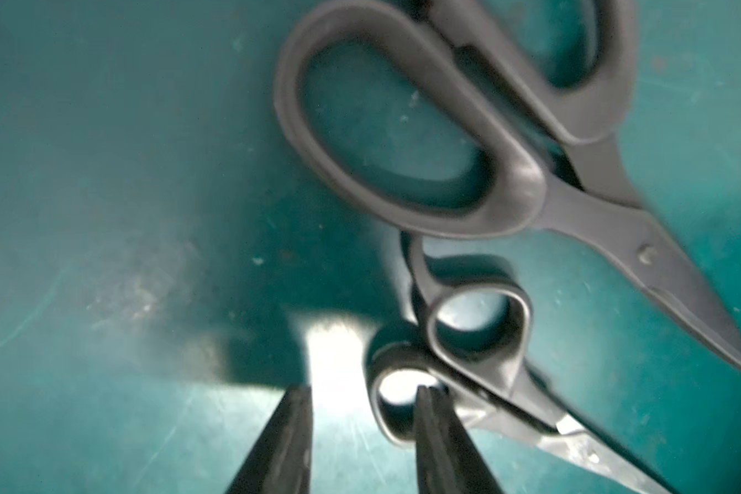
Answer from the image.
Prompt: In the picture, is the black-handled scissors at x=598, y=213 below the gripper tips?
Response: no

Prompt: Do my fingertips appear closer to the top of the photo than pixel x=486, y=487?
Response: yes

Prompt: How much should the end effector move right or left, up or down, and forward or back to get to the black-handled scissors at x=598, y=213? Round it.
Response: 6cm to the right, then 4cm up, then 2cm forward

